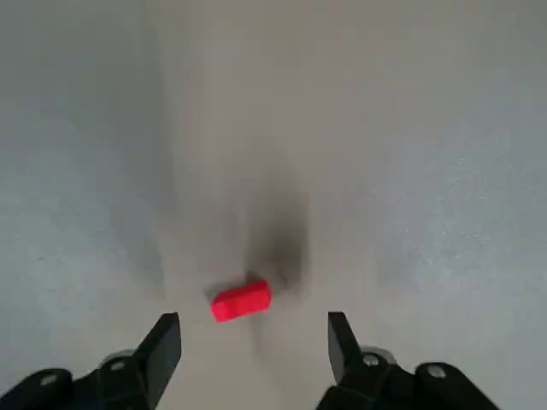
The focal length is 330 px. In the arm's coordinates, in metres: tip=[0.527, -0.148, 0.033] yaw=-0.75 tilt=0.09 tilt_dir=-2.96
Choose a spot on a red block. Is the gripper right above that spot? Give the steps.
Red block: at (248, 299)
Spot straight below the gripper: (260, 300)
Gap right in the picture: about -0.006 m
Gap up in the picture: about 0.001 m
Picture right, in the arm's axes = (cos(yaw), sin(yaw)) = (cos(-0.75), sin(-0.75)) = (0.732, -0.682)
Picture up, in the arm's axes = (-sin(yaw), cos(yaw)) = (0.682, 0.732)
Move = gap right * picture right + gap up * picture up = -0.006 * (0.732, -0.682) + 0.001 * (0.682, 0.732) = (-0.004, 0.005) m
New position = tip + move = (0.527, -0.148) + (-0.004, 0.005) = (0.523, -0.143) m
Distance to move = sqrt((-0.004)^2 + 0.005^2) = 0.006 m
Lined up (within 0.02 m)? 0.006 < 0.02, so yes
